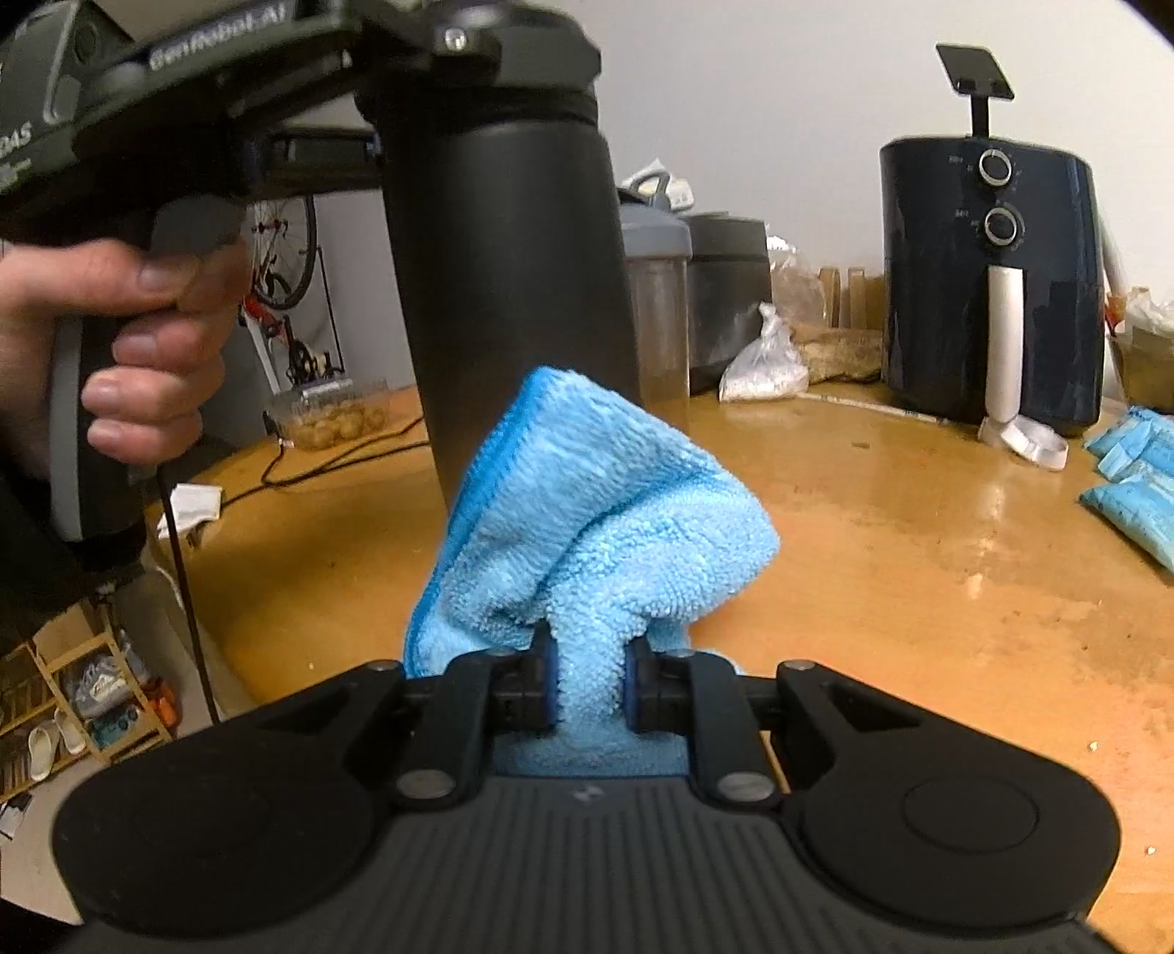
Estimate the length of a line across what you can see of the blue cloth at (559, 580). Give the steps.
Real size ~ 6.1 cm
Opposite edges: (448, 535), (686, 633)
Size in the image = sqrt((686 - 448)**2 + (633 - 535)**2) = 257 px
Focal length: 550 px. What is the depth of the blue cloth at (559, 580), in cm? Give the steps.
Depth = focal length * real size / size in the image = 550 * 6.1 / 257 = 13.1 cm
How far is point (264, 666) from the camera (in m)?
0.221
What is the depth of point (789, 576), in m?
0.253
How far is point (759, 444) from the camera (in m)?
0.437
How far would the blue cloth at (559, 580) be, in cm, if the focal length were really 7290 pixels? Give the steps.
Depth = focal length * real size / size in the image = 7290 * 6.1 / 257 = 173.0 cm
